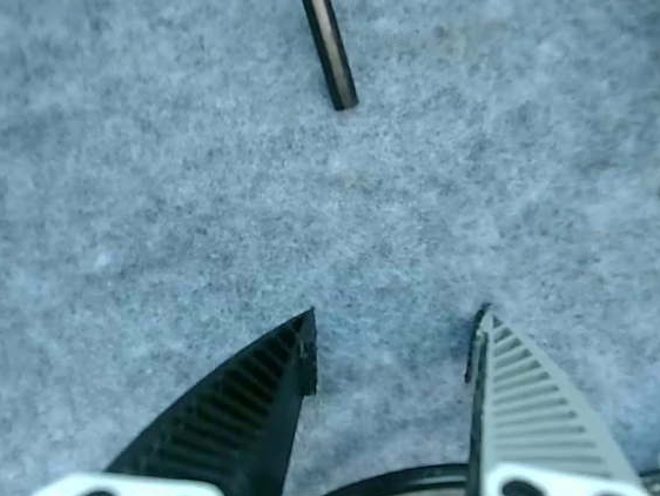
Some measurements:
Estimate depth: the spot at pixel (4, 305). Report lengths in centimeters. Roughly 12.8 centimeters.
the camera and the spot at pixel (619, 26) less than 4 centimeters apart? no
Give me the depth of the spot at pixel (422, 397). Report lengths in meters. 0.122 meters or so.
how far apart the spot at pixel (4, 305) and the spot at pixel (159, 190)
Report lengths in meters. Around 0.049 meters, point to point.
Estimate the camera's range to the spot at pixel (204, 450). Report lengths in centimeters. 8.7 centimeters from the camera.
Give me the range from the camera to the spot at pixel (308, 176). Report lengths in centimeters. Estimated at 11.3 centimeters.
